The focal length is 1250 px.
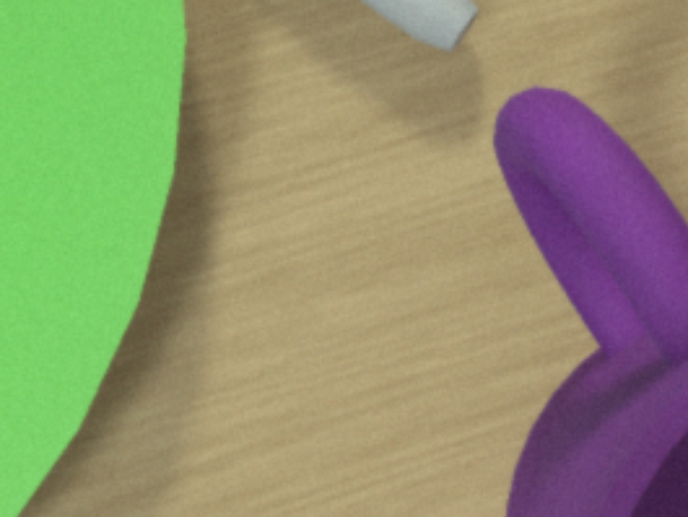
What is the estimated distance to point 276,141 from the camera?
20.6 centimetres

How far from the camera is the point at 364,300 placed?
0.203 meters

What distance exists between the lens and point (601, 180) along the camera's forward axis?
5.22 inches

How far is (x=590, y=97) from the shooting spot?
0.666 ft

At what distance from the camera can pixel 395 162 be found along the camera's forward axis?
20.4cm

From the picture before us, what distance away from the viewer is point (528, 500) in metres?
0.173
